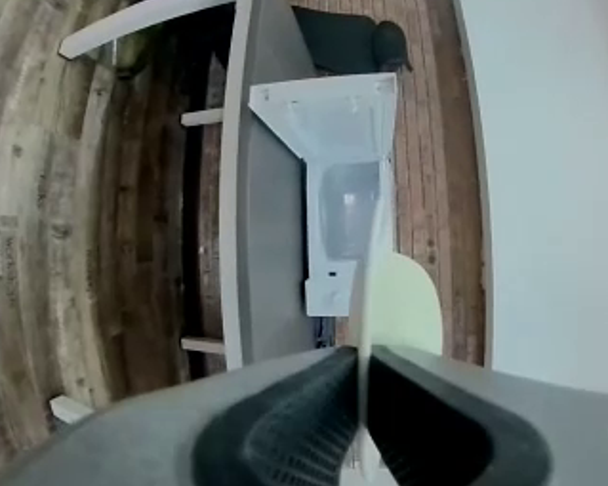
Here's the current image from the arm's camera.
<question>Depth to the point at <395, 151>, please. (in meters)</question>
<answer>Around 1.204 m.</answer>
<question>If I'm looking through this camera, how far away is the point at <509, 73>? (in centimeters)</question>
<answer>Around 94.0 cm.</answer>
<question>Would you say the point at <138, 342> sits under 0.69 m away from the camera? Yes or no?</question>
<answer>No.</answer>
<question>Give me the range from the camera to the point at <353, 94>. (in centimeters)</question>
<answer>Around 40.5 cm.</answer>
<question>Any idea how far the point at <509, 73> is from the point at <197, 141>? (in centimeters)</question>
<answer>Around 156.0 cm.</answer>
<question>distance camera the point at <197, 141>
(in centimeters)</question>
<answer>Around 142.3 cm.</answer>
